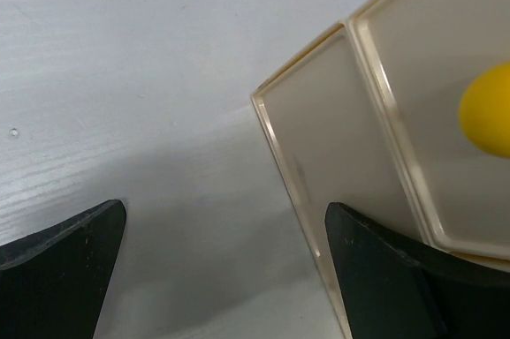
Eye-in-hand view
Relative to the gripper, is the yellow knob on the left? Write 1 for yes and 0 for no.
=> 0
